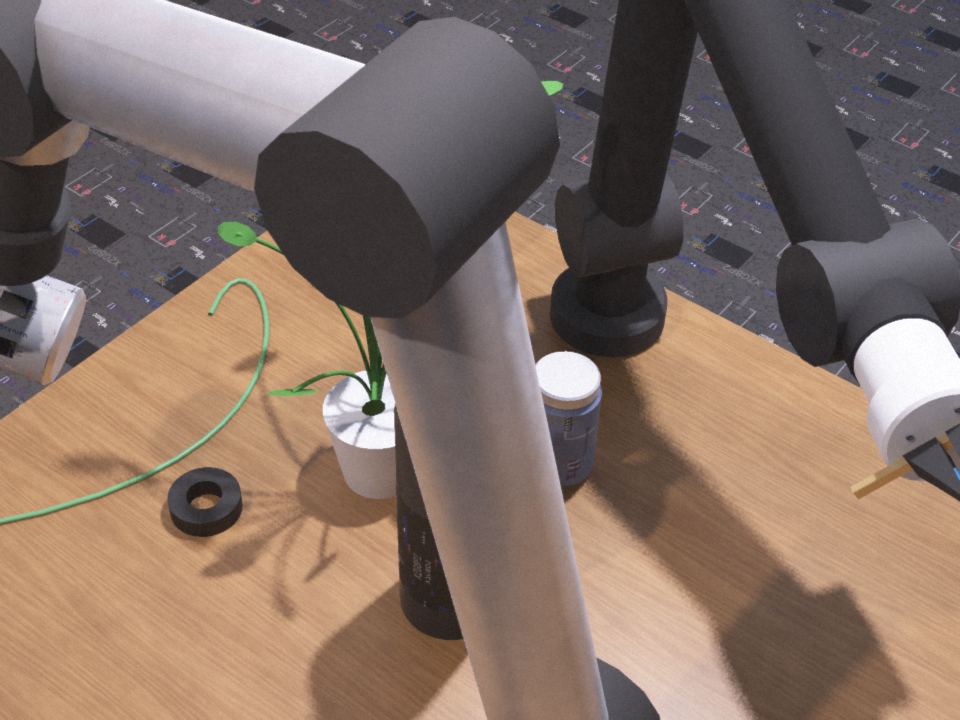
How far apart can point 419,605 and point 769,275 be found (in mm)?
1458

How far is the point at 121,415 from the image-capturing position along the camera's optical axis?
1.35 meters

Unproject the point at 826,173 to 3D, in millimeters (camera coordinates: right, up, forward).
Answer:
(244, 131, 1002)

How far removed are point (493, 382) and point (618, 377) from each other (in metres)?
0.69

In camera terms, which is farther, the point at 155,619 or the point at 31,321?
the point at 155,619

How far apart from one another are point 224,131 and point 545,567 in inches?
11.90

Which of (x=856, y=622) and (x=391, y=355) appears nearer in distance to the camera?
(x=391, y=355)

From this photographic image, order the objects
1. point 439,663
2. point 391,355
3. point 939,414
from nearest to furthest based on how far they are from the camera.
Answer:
point 391,355, point 939,414, point 439,663

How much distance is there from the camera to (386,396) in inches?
49.48

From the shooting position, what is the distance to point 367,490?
4.179 feet

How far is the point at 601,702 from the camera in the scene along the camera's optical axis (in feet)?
3.01

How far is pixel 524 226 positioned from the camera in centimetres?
155.6

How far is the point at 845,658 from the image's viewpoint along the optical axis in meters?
1.18

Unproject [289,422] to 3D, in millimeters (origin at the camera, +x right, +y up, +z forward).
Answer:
(-180, -59, 1347)

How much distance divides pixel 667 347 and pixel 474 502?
0.69 m

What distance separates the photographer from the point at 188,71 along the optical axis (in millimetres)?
707

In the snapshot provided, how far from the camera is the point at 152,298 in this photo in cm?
239.1
